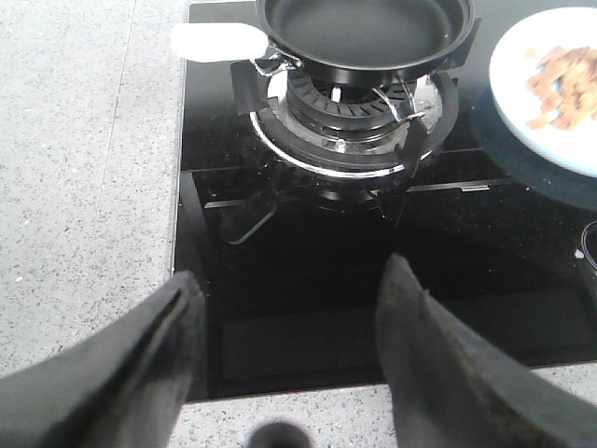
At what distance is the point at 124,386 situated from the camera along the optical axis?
7.4 centimetres

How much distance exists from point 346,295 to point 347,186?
0.302ft

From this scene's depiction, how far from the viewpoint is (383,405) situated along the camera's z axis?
0.895ft

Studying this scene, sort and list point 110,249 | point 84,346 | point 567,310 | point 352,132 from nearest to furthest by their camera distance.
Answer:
point 84,346 → point 567,310 → point 110,249 → point 352,132

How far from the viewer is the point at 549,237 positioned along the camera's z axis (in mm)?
337

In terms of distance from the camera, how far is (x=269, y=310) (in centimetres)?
30.2

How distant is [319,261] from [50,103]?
0.949 feet

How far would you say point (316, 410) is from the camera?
0.886 feet

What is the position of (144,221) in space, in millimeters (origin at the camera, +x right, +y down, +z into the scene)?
(-117, 14, 345)

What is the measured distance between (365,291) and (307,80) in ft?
0.596

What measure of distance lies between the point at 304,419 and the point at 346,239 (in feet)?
0.404

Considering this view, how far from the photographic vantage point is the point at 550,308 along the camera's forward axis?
0.305 metres

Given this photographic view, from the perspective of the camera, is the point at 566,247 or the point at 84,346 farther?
the point at 566,247

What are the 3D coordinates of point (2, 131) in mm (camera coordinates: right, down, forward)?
(-256, -62, 397)

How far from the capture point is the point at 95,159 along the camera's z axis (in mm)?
380

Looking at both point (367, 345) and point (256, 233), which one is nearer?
point (367, 345)

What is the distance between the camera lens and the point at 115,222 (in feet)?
1.128

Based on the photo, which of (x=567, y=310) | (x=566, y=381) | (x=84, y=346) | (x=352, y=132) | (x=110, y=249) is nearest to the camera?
(x=84, y=346)

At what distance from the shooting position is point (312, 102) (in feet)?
1.193

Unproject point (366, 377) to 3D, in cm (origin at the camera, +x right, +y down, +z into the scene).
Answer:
(4.0, 10.5, 27.9)

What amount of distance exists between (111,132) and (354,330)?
10.44 inches

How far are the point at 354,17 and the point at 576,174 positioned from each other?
0.219 metres

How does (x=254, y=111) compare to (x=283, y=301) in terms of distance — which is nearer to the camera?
(x=283, y=301)
